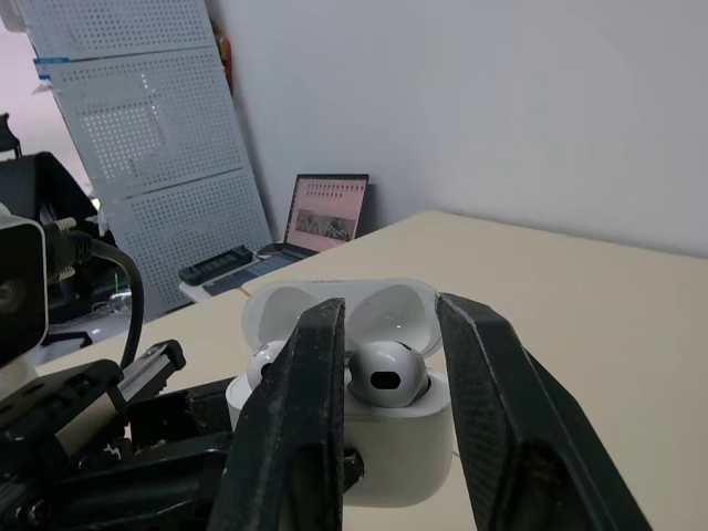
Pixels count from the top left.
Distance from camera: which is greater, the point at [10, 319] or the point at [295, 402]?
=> point at [10, 319]
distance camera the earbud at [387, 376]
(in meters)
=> 0.104
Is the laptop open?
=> Yes, it's open
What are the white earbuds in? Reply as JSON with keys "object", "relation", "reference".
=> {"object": "white earbuds", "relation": "in", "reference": "white charging case"}
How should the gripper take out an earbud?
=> Gently, with a light pinch
